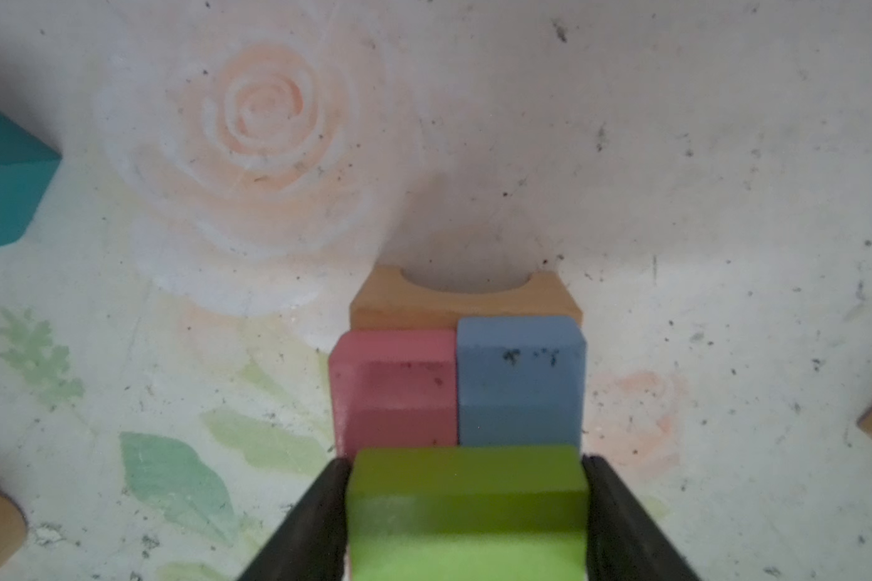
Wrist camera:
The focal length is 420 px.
Looking through the gripper camera, what's the vertical distance between the gripper's aim line and the light blue brick located at (522, 355)?
A) 25 millimeters up
B) 25 millimeters down
A)

How much do the fingers need to go left or right to get in line with the light blue brick located at (522, 355)? Report lengths in millimetres.
13 millimeters right

Along the approach vector, what's the offset from the TCP to the light blue brick located at (522, 355)? Report lengths in millimetres.
10 millimeters

Find: distance between gripper tips and the green block located at (463, 520). Report lengths in millimetres.
9 millimeters

